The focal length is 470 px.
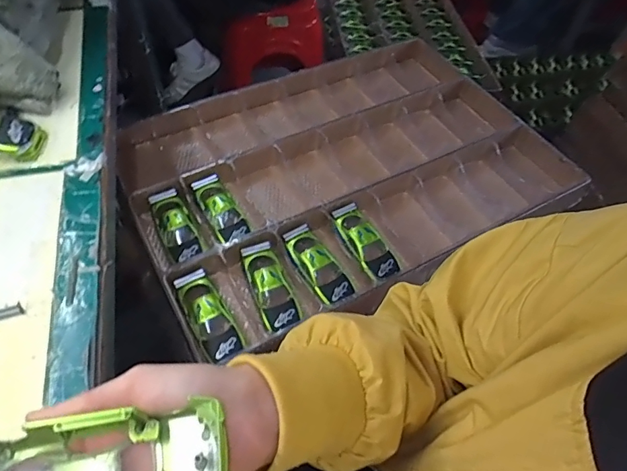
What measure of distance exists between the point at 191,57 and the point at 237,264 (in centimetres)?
103.2

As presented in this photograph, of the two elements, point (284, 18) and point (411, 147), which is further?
point (284, 18)

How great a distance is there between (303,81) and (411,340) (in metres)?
0.665

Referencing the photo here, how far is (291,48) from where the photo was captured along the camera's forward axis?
1.445 meters

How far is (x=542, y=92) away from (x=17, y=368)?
1.821 meters

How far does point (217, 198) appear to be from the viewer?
699 mm

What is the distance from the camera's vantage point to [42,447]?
0.775 feet

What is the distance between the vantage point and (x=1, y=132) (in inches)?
19.96

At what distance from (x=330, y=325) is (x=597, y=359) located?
0.512ft

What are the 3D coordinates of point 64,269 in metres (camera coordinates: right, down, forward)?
(-0.227, 0.031, 0.431)

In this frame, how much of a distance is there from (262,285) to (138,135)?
0.364 meters

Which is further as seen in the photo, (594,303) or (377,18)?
(377,18)

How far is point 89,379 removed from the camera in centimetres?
37.0

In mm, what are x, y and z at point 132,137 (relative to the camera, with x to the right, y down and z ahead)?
(-303, -164, 790)

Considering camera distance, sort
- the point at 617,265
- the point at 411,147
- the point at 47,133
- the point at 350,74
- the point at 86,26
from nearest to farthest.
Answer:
the point at 617,265 → the point at 47,133 → the point at 86,26 → the point at 411,147 → the point at 350,74

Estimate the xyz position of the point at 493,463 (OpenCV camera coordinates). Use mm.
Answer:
(93, 118, 243)

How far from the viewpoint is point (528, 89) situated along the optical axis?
1.710 meters

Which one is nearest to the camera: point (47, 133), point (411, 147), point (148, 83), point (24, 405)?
point (24, 405)

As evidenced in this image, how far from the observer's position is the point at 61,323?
1.308ft

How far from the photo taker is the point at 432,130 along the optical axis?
0.854 metres

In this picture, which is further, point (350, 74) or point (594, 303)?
point (350, 74)

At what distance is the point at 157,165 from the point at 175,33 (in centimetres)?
88.0

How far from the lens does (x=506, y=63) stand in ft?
5.869
